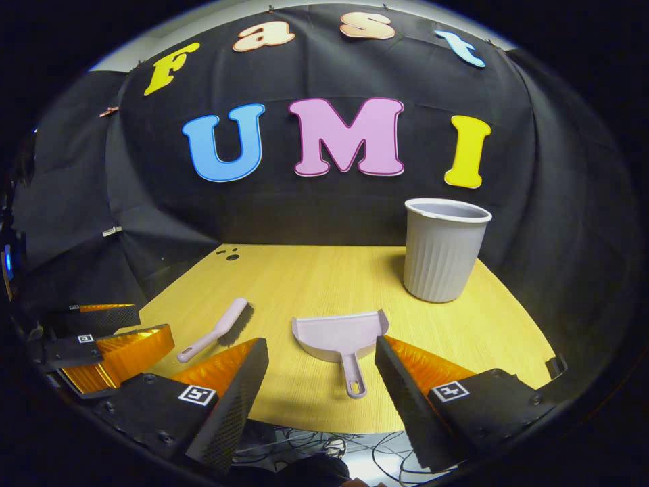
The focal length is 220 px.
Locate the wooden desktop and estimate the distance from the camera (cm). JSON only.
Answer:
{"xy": [318, 278], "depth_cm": 65.5}

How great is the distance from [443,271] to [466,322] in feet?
0.542

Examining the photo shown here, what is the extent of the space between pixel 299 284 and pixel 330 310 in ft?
0.493

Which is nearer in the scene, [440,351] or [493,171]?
[440,351]

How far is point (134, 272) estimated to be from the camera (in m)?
0.624

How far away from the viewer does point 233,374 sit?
9.1 cm

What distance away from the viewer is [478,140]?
1.705 feet

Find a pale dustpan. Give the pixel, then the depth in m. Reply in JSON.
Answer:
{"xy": [338, 333], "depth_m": 0.435}

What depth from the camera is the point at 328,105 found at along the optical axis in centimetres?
52.6

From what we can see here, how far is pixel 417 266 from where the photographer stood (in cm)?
49.5

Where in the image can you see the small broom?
(216, 330)

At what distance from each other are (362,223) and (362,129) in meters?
0.372

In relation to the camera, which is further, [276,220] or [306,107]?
[276,220]

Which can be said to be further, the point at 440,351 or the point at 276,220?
the point at 276,220

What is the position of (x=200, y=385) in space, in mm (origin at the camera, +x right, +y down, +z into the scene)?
(-64, 83, 74)

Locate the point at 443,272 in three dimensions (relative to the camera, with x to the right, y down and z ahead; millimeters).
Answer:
(282, 77, 455)

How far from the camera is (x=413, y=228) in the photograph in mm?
478

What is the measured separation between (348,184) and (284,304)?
18.17 inches

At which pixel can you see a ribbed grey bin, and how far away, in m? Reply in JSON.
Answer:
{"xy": [445, 249], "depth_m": 0.426}

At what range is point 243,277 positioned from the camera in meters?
0.667

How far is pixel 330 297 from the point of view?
56.4cm
